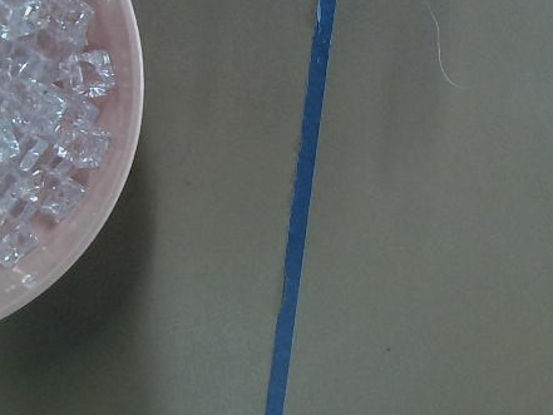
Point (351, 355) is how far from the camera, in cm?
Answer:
around 33.3 centimeters
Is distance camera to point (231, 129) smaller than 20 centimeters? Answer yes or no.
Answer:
no
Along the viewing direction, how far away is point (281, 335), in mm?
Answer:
around 329 millimeters
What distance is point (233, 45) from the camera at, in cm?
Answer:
around 30.7 centimeters
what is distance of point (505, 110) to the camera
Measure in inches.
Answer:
around 12.7 inches
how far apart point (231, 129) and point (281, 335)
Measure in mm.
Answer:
around 118 millimeters
